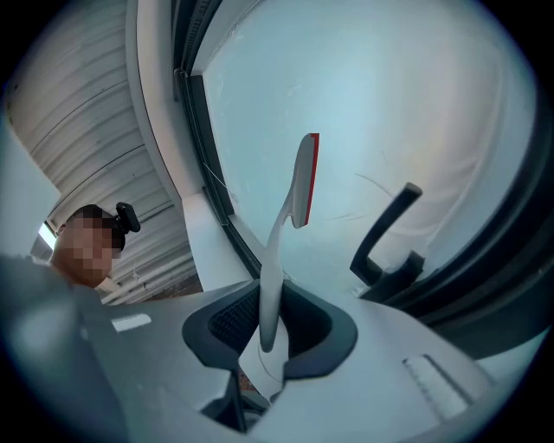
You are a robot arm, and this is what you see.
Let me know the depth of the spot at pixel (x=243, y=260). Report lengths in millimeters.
628
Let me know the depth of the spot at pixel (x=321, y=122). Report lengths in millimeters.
129
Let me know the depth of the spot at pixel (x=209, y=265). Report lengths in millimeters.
637
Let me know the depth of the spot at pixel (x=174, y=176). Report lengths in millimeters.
1018
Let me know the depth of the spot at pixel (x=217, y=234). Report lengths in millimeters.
806
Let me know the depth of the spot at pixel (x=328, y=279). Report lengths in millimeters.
251
